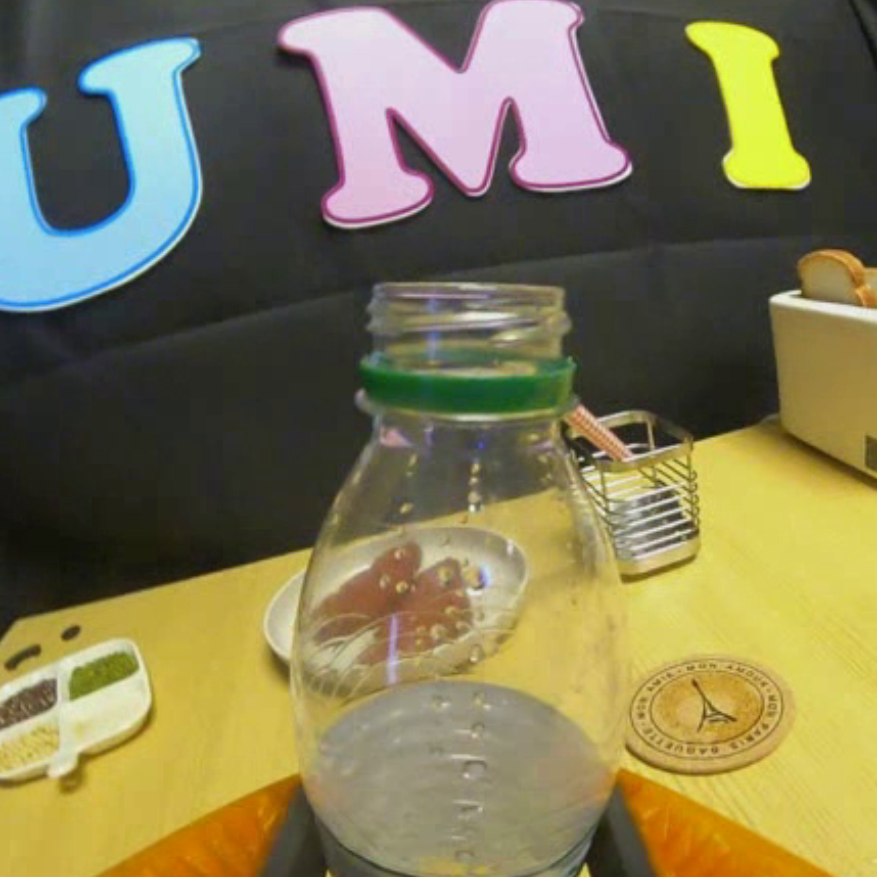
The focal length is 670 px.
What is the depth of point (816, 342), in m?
0.521
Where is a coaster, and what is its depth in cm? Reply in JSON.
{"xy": [710, 702], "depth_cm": 31.7}
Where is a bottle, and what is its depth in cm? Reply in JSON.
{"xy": [456, 661], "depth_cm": 9.2}
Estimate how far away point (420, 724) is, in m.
0.095
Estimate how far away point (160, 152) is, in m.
0.516
